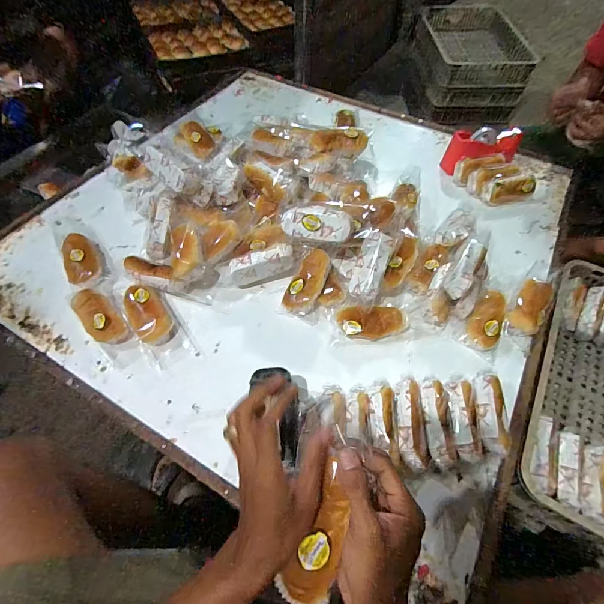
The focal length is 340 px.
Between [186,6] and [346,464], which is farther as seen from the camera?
[186,6]

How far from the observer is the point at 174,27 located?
1.578 metres

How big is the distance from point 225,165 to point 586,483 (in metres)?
0.987

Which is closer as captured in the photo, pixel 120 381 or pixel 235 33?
pixel 120 381

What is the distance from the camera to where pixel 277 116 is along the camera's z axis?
104.8 centimetres

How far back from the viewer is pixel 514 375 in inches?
25.90

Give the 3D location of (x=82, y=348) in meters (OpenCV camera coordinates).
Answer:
(-0.436, 0.093, 0.682)

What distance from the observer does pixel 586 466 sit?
2.047 feet

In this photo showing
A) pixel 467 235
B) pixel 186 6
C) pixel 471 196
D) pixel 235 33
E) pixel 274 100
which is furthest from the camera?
pixel 186 6

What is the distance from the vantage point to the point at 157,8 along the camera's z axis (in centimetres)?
178.6

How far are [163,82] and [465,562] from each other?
1880 millimetres

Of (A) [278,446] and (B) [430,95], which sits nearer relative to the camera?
(A) [278,446]

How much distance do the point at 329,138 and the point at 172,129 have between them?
0.503 m

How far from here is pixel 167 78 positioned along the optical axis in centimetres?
149.7

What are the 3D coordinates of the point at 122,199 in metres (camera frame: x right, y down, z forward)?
(-0.463, -0.265, 0.884)

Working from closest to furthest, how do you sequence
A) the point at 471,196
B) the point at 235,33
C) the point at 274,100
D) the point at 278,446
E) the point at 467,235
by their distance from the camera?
the point at 278,446
the point at 467,235
the point at 471,196
the point at 274,100
the point at 235,33

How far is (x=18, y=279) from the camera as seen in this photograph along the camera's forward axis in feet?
2.509

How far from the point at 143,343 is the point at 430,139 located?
1.021m

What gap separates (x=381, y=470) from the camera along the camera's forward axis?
1.046ft

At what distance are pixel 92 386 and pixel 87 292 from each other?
197 mm

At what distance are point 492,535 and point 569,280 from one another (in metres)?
0.610

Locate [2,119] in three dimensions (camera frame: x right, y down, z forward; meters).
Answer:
(-0.967, -0.589, 1.109)

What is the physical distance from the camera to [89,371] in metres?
0.656
